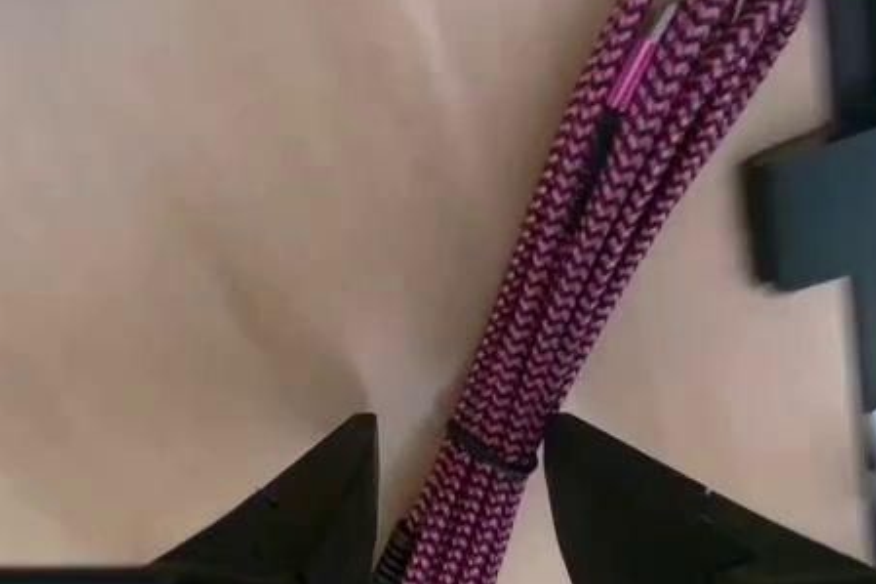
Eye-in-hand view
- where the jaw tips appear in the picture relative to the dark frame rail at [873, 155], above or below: Below.
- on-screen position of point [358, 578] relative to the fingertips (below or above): Below.
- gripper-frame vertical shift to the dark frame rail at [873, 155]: 4.7cm up.
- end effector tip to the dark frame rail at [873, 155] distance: 9.1cm.
